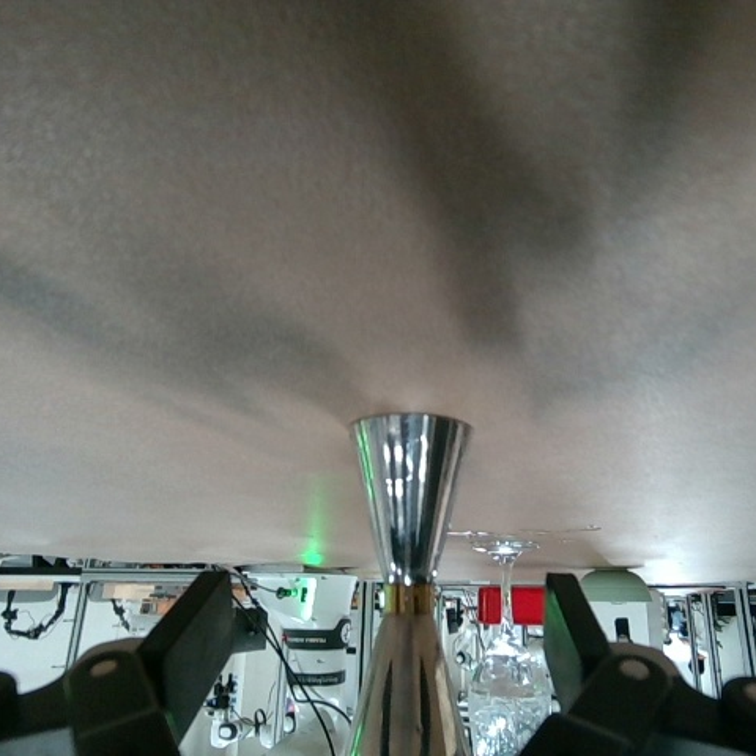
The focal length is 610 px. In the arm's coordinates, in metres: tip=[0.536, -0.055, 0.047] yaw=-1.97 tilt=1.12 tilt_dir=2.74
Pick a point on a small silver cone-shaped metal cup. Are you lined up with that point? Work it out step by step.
Small silver cone-shaped metal cup: pixel (408, 452)
Spot straight below the gripper: (387, 615)
Offset right in the picture ≈ 0.005 m
Offset up in the picture ≈ -0.002 m
Picture right, in the arm's axes = (cos(yaw), sin(yaw)) = (cos(-1.97), sin(-1.97)) = (-0.389, -0.921)
Picture up, in the arm's axes = (-sin(yaw), cos(yaw)) = (0.921, -0.389)
Move = offset right × picture right + offset up × picture up = 0.005 × (-0.389, -0.921) + (-0.002) × (0.921, -0.389) = (-0.004, -0.004) m
New position = tip + move = (0.536, -0.055) + (-0.004, -0.004) = (0.532, -0.059) m
Distance to move = √((-0.004)² + (-0.004)²) = 0.006 m
Lined up (within 0.02 m)? 0.006 < 0.02, so yes
